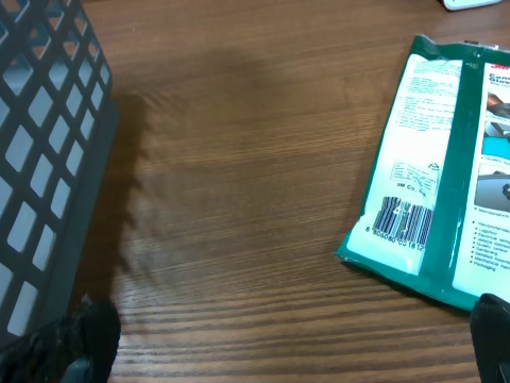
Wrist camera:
Prompt: Determine if the end effector, advanced 9 inches along its pointing direction, would still be short of the large green packet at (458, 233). Answer yes or no.
Response: No.

Prompt: How far do I need to slide sideways to line up with the large green packet?
Response: 4.2 inches right or so.

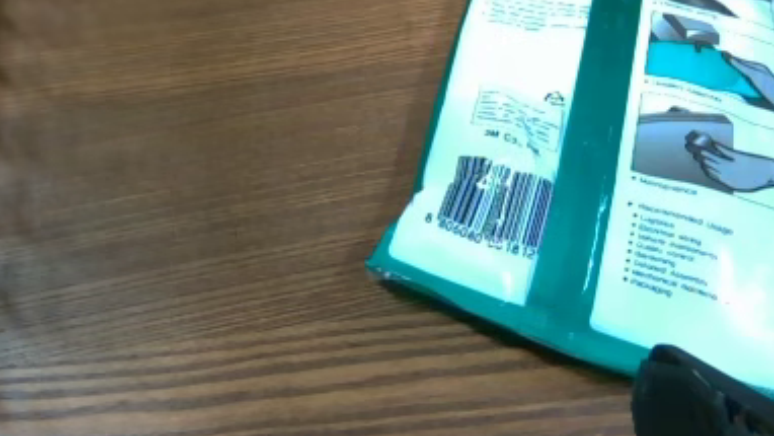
Prompt: Determine if the end effector, advanced 9 inches along its pointing direction, would still be short of the large green packet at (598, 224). Answer yes or no.
Response: No.

Prompt: How far do I need to slide sideways to line up with the large green packet?
Response: 4.0 inches right or so.

